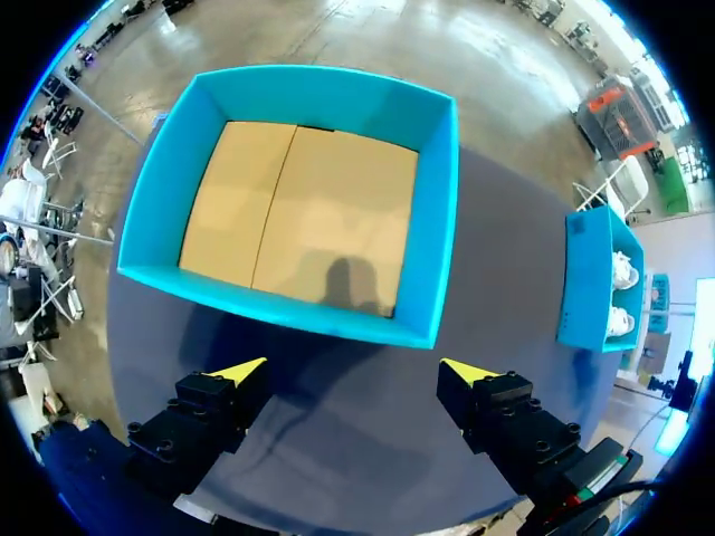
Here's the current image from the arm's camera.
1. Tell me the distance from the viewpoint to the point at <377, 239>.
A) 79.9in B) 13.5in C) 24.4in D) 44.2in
B
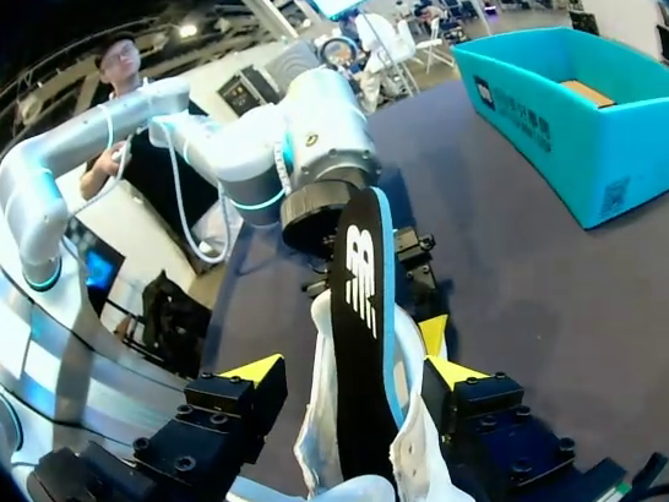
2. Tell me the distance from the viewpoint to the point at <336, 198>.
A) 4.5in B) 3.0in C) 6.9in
C
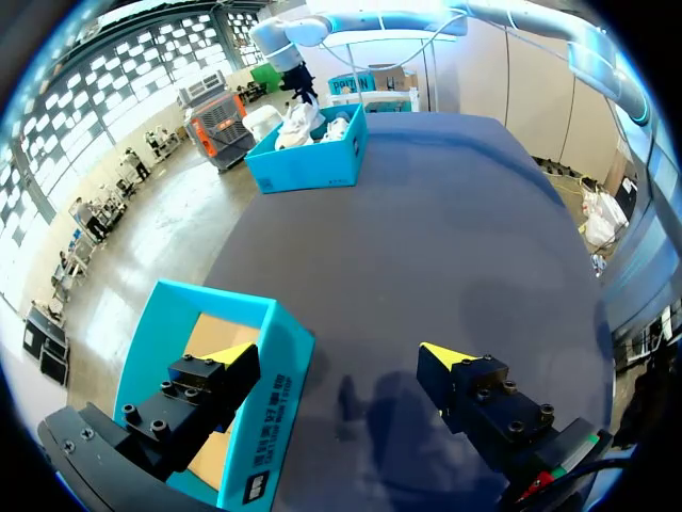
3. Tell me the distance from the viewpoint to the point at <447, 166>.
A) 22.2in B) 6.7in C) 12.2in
A
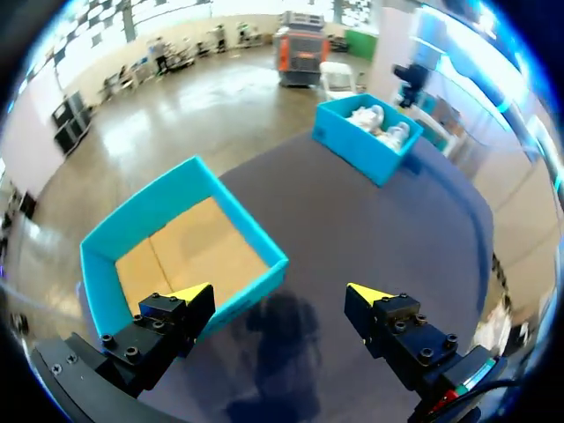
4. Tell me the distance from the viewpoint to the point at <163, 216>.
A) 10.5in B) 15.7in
B
